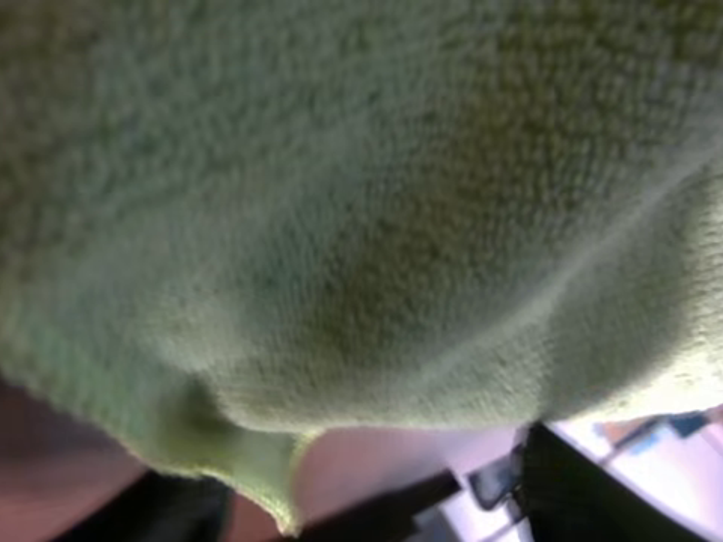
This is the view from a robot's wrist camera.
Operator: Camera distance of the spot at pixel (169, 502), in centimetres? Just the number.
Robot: 8.2
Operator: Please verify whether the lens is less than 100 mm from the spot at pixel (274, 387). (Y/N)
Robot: Y
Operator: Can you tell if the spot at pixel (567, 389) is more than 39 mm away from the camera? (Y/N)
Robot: Y
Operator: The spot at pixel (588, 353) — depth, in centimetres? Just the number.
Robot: 8.3
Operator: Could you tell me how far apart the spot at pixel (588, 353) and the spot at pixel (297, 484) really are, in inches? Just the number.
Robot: 5.0
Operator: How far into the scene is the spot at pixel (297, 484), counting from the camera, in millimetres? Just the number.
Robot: 174
